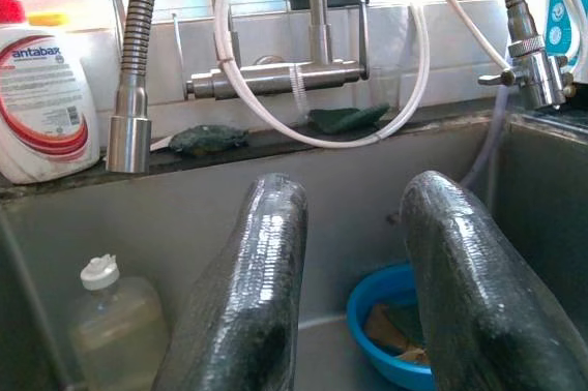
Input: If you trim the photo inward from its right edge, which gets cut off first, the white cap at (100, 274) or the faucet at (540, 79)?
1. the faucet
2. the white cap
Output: 1.
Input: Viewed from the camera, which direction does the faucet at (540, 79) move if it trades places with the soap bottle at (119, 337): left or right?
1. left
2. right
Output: 1.
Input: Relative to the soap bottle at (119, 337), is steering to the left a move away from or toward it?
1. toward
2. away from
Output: 1.
